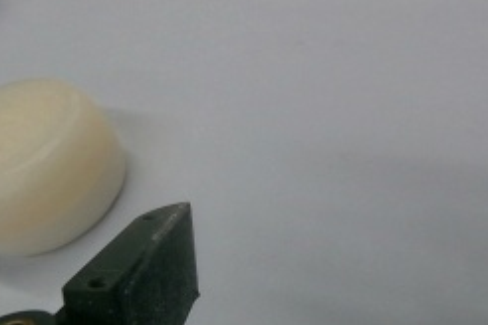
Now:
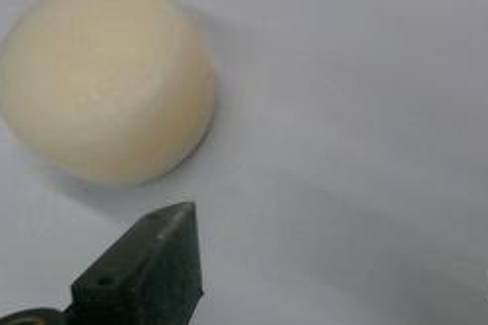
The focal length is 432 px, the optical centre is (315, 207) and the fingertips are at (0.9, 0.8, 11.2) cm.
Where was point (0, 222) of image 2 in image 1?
out of view
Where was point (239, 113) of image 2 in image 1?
[149, 179]
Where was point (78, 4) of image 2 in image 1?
out of view
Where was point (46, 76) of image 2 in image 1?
out of view
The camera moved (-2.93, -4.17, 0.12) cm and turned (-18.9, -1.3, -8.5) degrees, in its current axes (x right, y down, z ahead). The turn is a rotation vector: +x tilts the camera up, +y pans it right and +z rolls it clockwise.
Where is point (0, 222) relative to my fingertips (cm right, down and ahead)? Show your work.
Match in image 1: out of view, so can't triangulate
Depth ≈ 15.9 cm
Right of the camera = (x - centre x) · depth / focal length = (0 - 315) · 15.9 / 432 = -11.6 cm
Down from the camera = (y - centre y) · depth / focal length = (222 - 207) · 15.9 / 432 = 0.6 cm
Offset = (right, down, depth) - fingertips = (-11.6, 0.6, 15.9) - (0.9, 0.8, 11.2) = (-12.5, -0.2, 4.7) cm
Between the fingers? no
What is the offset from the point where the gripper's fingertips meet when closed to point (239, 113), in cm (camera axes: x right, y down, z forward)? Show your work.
Match in image 1: (149, 179)
Lens distortion: small
Without the rotation = (149, 179) rotated by (18.9, 1.3, 8.5) degrees = (163, 2)
Shift in y = 2 - 113 = -111 px
Pixels from centre = 2 - 207 = -205 px
Depth = (focal length · move down - pixels from centre · move ahead) / shift = (432 · (-4.17) - (-205) · 0.12) / (-111) = (-1801.44 - (-24.6)) / (-111) = -1776.84 / (-111) = 16.0 cm
Right of the camera = (x - centre x) · depth / focal length = (239 - 315) · 16.0 / 432 = -2.8 cm
Down from the camera = (y - centre y) · depth / focal length = (113 - 207) · 16.0 / 432 = -3.5 cm
Offset = (right, down, depth) - fingertips = (-2.8, -3.5, 16.0) - (0.9, 0.8, 11.2) = (-3.7, -4.3, 4.8) cm
Between the fingers? no
